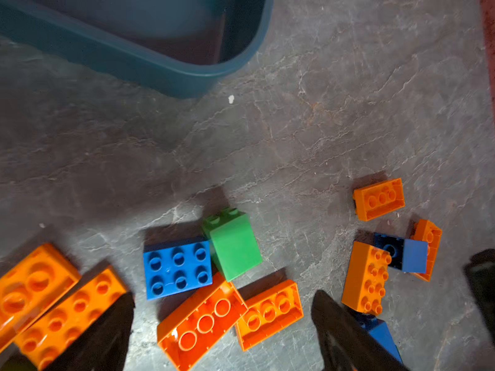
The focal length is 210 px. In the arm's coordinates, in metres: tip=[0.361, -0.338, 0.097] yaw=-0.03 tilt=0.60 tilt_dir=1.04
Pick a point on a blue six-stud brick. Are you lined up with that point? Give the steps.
Blue six-stud brick: pixel (177, 268)
Going straight down, the gripper lands at: (192, 260)
Offset right in the picture ≈ -0.011 m
Offset up in the picture ≈ -0.004 m
Picture right, in the arm's axes = (cos(yaw), sin(yaw)) = (cos(-0.03), sin(-0.03)) = (1.000, -0.030)
Picture up, in the arm's axes = (-sin(yaw), cos(yaw)) = (0.030, 1.000)
Move = offset right × picture right + offset up × picture up = -0.011 × (1.000, -0.030) + (-0.004) × (0.030, 1.000) = (-0.011, -0.004) m
Goal = tip + move = (0.361, -0.338) + (-0.011, -0.004) = (0.350, -0.342) m
Distance to move = √((-0.011)² + (-0.004)²) = 0.012 m
Lined up (within 0.02 m)? 0.012 < 0.02, so yes
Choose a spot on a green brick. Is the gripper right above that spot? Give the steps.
Green brick: pixel (231, 246)
Going straight down, the gripper lands at: (192, 260)
Offset right in the picture ≈ 0.028 m
Offset up in the picture ≈ 0.011 m
Picture right, in the arm's axes = (cos(yaw), sin(yaw)) = (cos(-0.03), sin(-0.03)) = (1.000, -0.030)
Picture up, in the arm's axes = (-sin(yaw), cos(yaw)) = (0.030, 1.000)
Move = offset right × picture right + offset up × picture up = 0.028 × (1.000, -0.030) + 0.011 × (0.030, 1.000) = (0.028, 0.010) m
Goal = tip + move = (0.361, -0.338) + (0.028, 0.010) = (0.389, -0.328) m
Distance to move = √(0.028² + 0.010²) = 0.030 m
Lined up (within 0.02 m)? 0.030 ≥ 0.02, so no
